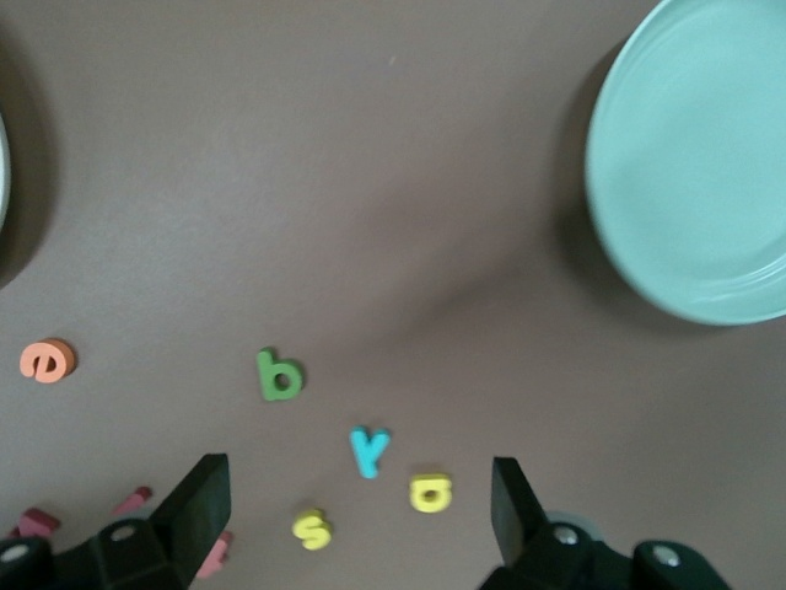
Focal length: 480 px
> Per the end effector's camera, does it need to go up or down to point at the blue plate at (685,144)?
Up
> Please say if the blue plate at (685,144) is on the left or right of the tool.
Right
> Say the depth of the blue plate at (685,144). Roughly is fine. Spell it out.
Twenty-eight centimetres
